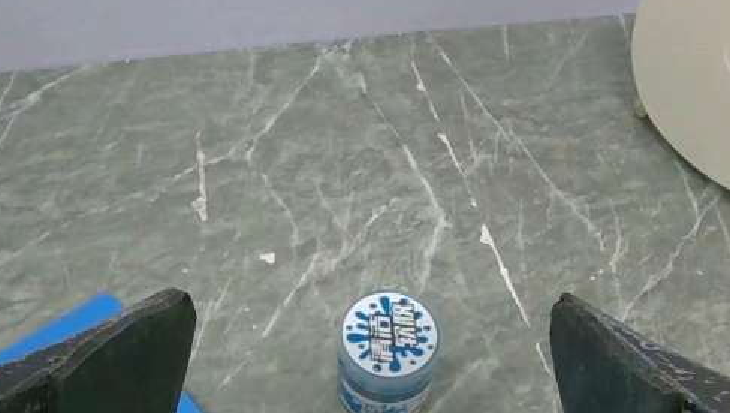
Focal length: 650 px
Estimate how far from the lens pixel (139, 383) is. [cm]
11.9 cm
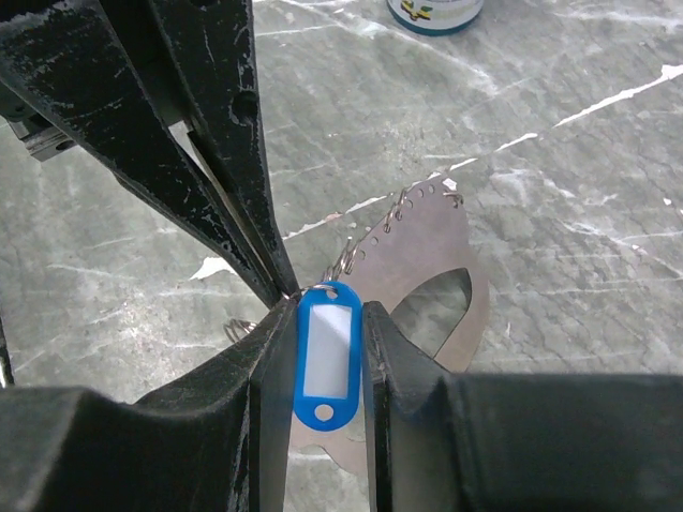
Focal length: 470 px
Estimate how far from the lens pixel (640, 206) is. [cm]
25.4 cm
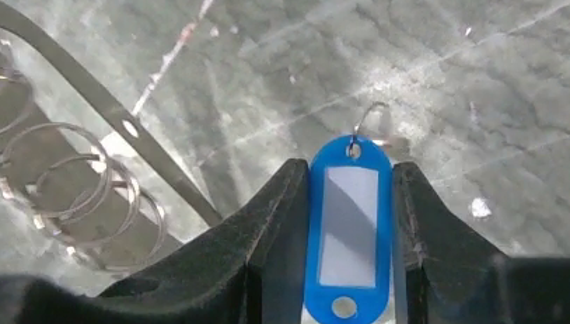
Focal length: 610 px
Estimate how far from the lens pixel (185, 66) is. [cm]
23.2 cm
